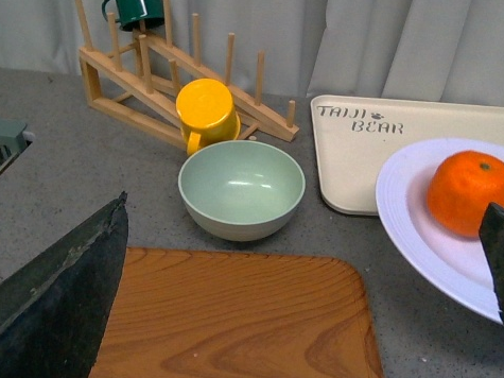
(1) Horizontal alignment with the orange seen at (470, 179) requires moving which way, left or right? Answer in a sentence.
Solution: The orange seen at (470, 179) lies to the gripper's right.
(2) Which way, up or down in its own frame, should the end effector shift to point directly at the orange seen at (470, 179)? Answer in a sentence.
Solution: For pointing at the orange seen at (470, 179), the required vertical shift in gripper coordinates is down.
